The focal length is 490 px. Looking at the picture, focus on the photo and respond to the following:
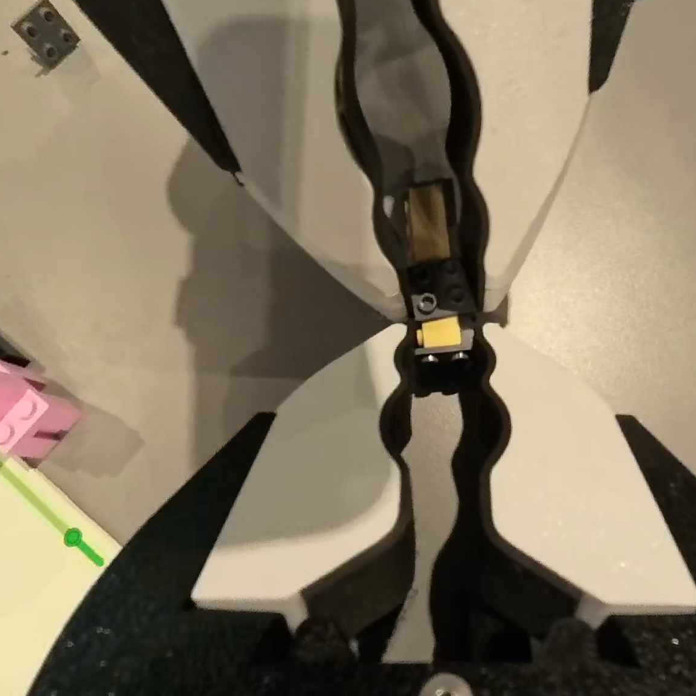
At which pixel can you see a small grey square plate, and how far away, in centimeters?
[47,39], 20.3 centimeters

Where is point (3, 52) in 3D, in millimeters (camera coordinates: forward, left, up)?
(216, 122, 109)

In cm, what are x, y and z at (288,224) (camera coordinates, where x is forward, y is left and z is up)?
(10.8, 1.0, 2.6)

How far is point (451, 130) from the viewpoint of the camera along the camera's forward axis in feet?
0.340

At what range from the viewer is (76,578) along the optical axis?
146 mm

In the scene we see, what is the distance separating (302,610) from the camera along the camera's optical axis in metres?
0.064

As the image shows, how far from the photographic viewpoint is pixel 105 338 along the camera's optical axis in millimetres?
169

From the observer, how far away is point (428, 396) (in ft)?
0.461

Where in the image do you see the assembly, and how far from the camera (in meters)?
(441, 287), 0.128 meters

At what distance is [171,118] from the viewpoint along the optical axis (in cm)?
19.1

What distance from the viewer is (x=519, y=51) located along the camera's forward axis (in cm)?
8.2

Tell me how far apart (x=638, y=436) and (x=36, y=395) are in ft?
0.500

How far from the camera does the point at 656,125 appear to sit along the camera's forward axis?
0.495ft

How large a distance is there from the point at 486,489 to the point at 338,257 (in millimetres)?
61
